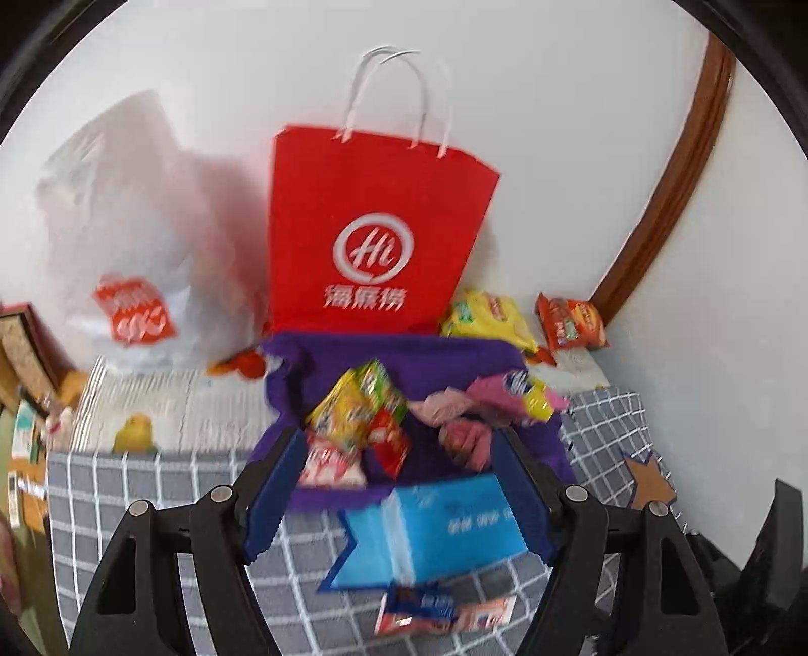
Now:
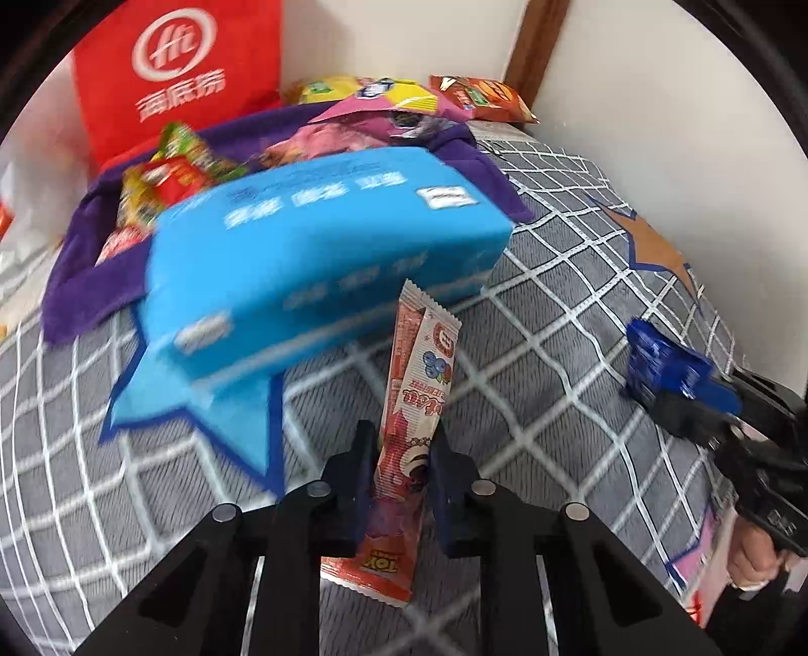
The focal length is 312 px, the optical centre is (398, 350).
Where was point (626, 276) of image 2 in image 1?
hidden
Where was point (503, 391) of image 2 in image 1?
[527, 594]
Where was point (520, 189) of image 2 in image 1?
[575, 459]
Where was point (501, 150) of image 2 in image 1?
[574, 407]
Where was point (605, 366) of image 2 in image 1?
hidden
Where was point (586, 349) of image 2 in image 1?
hidden
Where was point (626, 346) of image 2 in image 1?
hidden
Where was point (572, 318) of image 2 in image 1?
hidden
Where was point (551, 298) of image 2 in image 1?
hidden
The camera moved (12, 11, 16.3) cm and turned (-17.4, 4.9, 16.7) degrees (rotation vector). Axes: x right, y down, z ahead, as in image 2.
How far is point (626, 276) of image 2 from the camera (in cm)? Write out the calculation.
Same point in image 1: hidden, so can't triangulate
Estimated depth ≈ 20.9 cm
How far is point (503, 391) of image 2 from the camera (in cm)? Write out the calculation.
Same point in image 1: (527, 594)
Lens distortion: too large to triangulate
Estimated depth ≈ 14.5 cm
